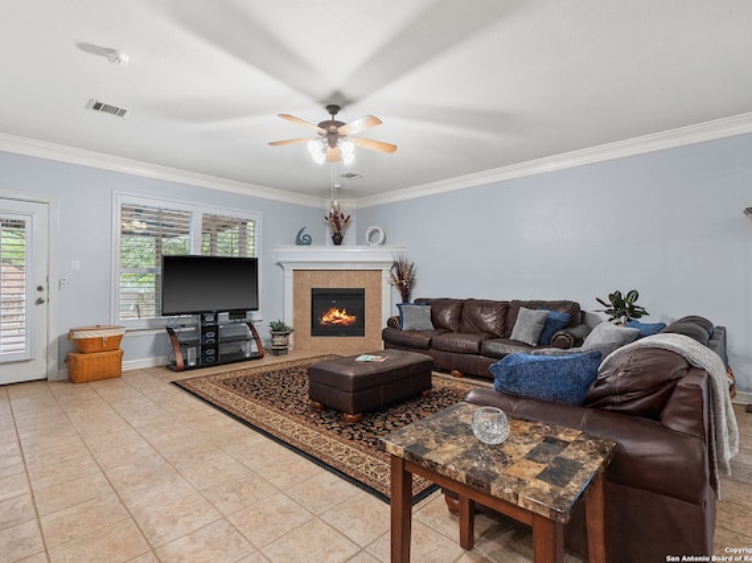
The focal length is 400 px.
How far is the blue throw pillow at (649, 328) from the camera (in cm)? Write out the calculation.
Opposite edges: (626, 325), (665, 328)
Actual size ~ 32.7 cm
Size in pixels = sqrt((665 - 626)**2 + (328 - 325)**2) = 39 px
Depth = focal length * actual size / size in pixels = 400 * 32.7 / 39 = 335.4 cm
